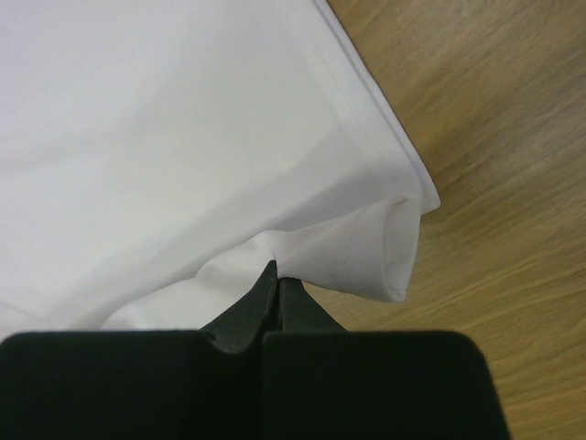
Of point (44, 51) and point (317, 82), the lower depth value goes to point (317, 82).
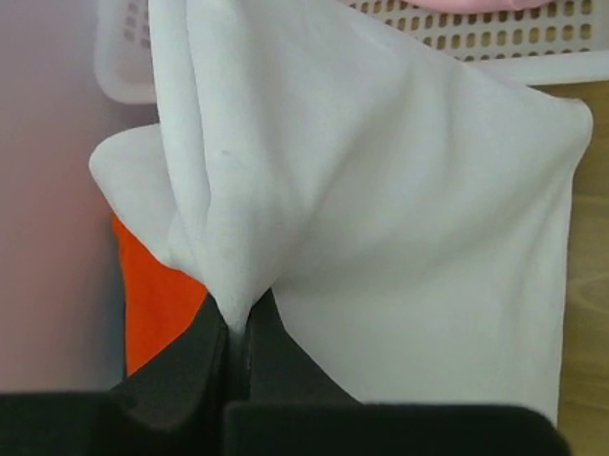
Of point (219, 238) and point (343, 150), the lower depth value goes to point (219, 238).
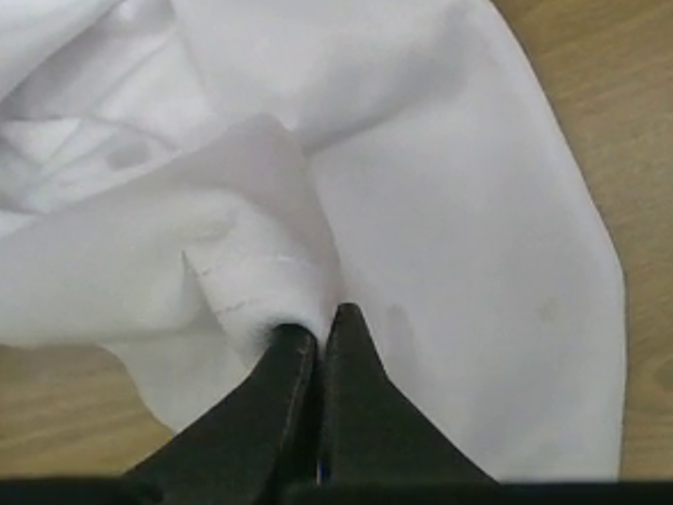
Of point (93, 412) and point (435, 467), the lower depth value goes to point (435, 467).
